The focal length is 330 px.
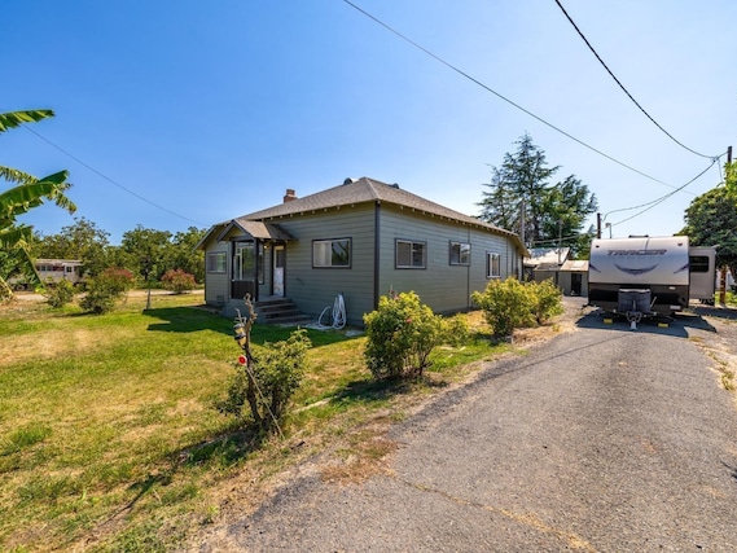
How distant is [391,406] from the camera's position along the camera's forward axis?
4532 mm

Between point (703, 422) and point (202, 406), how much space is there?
21.2 feet

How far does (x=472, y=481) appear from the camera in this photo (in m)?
2.78

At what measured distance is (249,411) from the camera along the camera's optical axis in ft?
13.7

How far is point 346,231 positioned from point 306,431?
8.04 meters

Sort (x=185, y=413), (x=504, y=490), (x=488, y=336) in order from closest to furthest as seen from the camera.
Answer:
(x=504, y=490) < (x=185, y=413) < (x=488, y=336)

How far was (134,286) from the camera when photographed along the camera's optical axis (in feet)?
91.5

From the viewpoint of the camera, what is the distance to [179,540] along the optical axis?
2.21m

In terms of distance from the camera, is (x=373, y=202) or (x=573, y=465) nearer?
(x=573, y=465)

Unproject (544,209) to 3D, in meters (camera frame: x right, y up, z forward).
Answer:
(19.30, 7.38, 35.45)

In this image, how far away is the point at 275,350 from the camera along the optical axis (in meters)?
4.01

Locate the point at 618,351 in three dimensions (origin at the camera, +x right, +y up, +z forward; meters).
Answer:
(5.66, -1.69, 7.31)

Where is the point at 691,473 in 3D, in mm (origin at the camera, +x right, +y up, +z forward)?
(2874, -1750, 2869)

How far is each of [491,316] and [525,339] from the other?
103 centimetres

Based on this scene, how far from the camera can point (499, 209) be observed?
3798 centimetres

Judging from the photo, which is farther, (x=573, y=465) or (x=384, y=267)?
(x=384, y=267)

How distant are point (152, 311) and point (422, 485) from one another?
48.9ft

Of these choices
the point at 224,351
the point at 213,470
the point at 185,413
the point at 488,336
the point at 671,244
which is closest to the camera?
the point at 213,470

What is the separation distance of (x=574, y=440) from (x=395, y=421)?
1.94 m

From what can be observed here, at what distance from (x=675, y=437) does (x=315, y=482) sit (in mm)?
3876

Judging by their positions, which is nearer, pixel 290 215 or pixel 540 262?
pixel 290 215

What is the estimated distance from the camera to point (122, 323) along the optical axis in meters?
11.3

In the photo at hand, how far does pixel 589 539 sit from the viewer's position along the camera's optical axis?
2.13m
